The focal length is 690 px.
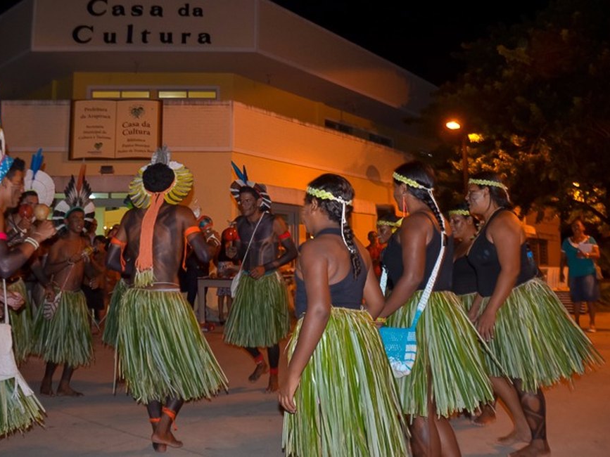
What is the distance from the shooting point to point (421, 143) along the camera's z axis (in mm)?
23614

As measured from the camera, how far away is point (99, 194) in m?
14.7

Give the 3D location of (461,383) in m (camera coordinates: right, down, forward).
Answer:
(0.78, 0.77, 3.48)

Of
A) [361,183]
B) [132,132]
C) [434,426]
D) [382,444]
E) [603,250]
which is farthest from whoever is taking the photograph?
[603,250]

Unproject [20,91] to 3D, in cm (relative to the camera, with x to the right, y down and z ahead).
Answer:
(-740, -356, 1777)

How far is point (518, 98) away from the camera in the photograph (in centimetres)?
1630

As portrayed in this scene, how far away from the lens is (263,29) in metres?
15.4

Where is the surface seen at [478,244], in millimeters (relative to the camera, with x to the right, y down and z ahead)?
(1072, 98, 4327)

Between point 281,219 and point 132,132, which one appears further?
point 132,132

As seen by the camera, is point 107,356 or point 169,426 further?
point 107,356

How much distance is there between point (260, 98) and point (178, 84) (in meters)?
2.13

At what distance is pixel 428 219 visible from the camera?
3.49 m

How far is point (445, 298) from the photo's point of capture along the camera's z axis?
3670 millimetres

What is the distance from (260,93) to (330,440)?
49.1 ft

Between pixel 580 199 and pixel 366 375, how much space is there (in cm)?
1813

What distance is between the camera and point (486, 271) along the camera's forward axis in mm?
4345

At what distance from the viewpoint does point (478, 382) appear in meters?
3.50

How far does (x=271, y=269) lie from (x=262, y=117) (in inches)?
365

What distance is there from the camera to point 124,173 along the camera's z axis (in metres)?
14.5

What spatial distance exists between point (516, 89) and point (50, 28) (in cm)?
1087

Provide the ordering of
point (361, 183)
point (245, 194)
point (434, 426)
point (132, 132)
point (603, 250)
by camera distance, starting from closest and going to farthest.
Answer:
1. point (434, 426)
2. point (245, 194)
3. point (132, 132)
4. point (361, 183)
5. point (603, 250)

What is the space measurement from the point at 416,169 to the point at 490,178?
3.01 feet

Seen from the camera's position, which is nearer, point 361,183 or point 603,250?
point 361,183
